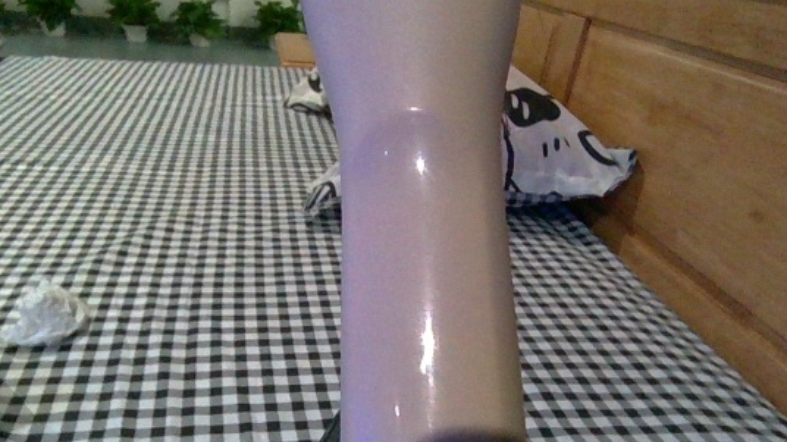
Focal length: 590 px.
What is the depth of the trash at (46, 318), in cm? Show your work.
Actual size ≈ 6.0 cm
Edge pixels: (31, 345), (65, 289)
Apparent size = sqrt((65 - 31)^2 + (345 - 289)^2) = 66 px
Depth = focal length * actual size / apparent size = 590 * 6.0 / 66 = 53.6 cm
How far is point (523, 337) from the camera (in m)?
0.582
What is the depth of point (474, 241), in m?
0.077
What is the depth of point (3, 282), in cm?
57.1
